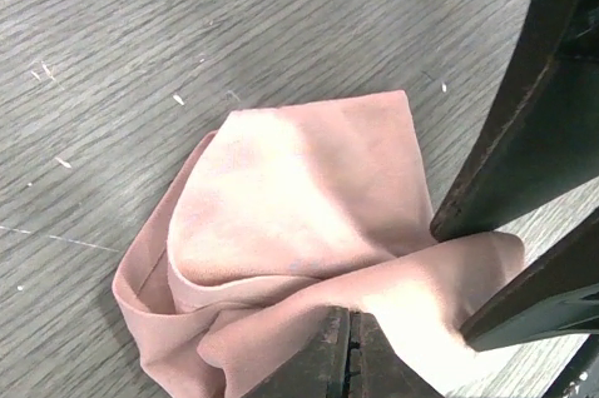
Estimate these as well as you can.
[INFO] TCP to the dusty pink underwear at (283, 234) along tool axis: 0.024m.
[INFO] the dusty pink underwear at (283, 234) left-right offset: 0.018m to the left.
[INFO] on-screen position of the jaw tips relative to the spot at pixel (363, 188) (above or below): Below.
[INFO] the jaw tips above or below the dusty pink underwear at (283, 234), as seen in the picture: Below.
